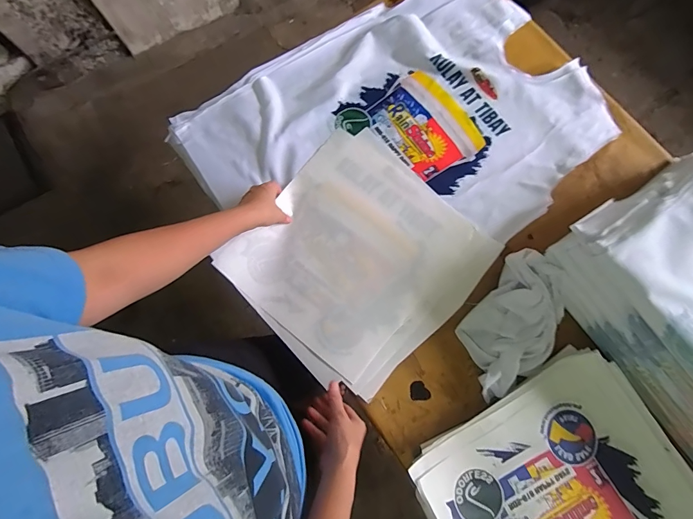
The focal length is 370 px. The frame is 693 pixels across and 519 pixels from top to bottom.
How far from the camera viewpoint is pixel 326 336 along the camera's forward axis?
615mm

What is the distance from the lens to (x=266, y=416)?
42.0 cm

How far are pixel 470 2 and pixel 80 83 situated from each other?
1582mm

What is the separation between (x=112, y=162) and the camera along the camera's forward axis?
1494mm

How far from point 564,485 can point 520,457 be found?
72 millimetres

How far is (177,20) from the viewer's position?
154.4 centimetres

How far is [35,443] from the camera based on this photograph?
0.19 metres

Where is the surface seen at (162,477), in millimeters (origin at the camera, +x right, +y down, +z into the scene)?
(-118, 140, 239)

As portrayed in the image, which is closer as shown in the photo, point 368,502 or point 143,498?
point 143,498

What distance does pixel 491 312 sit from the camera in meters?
0.62

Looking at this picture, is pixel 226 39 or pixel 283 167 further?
pixel 226 39

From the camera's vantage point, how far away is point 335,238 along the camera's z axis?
66.1 cm

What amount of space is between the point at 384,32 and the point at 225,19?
1.25m

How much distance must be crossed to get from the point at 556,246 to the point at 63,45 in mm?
1824

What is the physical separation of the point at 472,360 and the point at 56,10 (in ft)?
5.79

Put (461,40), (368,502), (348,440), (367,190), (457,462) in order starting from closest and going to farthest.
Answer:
(348,440) → (457,462) → (367,190) → (461,40) → (368,502)

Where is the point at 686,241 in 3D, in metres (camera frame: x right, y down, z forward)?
(0.485, -0.026, 0.530)

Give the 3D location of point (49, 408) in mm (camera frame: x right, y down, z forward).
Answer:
(-162, 81, 203)

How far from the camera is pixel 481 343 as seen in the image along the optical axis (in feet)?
2.03

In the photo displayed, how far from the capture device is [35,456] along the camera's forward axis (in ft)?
0.62

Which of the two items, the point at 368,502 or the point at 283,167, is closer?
the point at 283,167

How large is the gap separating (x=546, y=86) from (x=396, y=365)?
0.61 meters

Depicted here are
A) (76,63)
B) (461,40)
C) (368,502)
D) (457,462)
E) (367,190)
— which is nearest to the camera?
(457,462)
